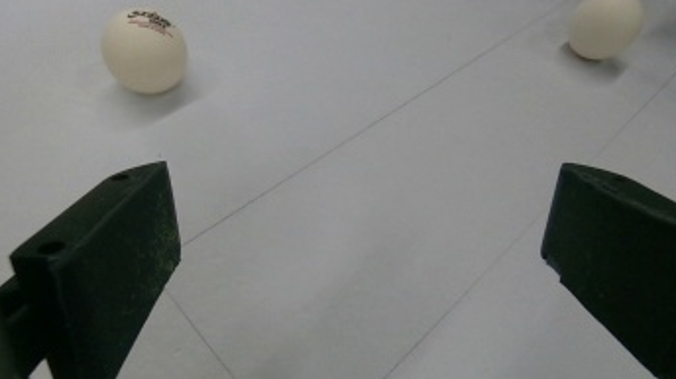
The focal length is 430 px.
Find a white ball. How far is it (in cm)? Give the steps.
Pixel: (144, 46)
Edges: (143, 10), (143, 93)
Span in the image = 93 - 10 = 83 px
Actual span ≈ 3.7 cm
Depth = focal length * actual span / span in the image = 430 * 3.7 / 83 = 19.2 cm
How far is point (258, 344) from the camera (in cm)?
15.5
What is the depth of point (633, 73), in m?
0.28
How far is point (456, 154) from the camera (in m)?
0.22
